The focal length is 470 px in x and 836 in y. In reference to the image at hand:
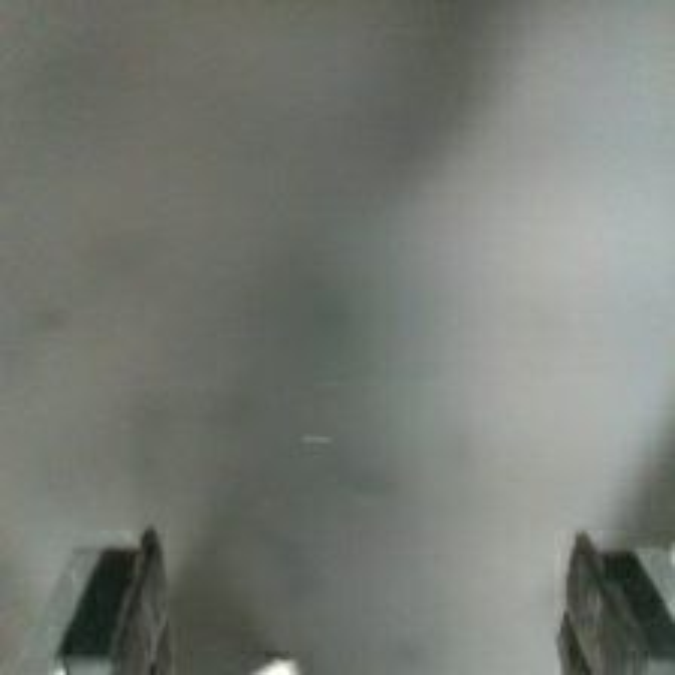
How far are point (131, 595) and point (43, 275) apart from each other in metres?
0.090

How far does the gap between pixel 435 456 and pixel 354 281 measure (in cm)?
4.3

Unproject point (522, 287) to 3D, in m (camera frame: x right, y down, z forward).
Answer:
(0.049, -0.007, 0.131)

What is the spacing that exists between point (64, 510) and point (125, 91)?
0.297 feet

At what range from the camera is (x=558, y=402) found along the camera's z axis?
14.1 cm

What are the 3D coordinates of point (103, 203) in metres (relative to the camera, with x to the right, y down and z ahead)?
(-0.065, -0.020, 0.130)

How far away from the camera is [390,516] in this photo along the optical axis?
6.17 inches

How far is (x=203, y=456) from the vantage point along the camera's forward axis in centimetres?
15.4

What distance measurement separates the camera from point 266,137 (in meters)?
0.122

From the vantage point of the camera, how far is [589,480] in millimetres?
149

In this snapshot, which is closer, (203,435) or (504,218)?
(504,218)

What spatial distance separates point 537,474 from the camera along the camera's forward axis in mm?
149

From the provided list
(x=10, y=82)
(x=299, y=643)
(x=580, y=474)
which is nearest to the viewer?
(x=10, y=82)

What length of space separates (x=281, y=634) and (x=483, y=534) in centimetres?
7.6

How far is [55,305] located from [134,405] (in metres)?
0.027

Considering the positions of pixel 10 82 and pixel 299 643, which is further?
pixel 299 643

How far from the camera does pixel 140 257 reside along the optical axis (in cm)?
13.4

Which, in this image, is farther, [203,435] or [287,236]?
[203,435]

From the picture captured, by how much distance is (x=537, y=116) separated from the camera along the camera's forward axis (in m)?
0.117

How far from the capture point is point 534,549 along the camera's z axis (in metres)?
0.158

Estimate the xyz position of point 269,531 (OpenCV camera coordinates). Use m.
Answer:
(-0.025, 0.038, 0.161)

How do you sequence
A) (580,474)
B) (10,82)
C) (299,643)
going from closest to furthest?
(10,82) → (580,474) → (299,643)

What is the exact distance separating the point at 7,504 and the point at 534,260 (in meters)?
0.177
